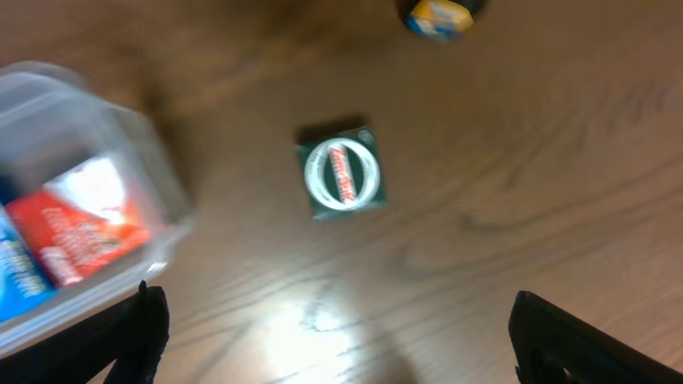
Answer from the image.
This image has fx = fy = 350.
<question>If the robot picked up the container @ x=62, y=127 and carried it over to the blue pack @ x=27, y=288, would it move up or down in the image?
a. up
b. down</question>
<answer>b. down</answer>
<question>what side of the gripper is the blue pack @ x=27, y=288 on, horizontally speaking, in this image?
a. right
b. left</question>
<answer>b. left</answer>
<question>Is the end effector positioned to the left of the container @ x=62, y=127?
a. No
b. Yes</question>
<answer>a. No</answer>
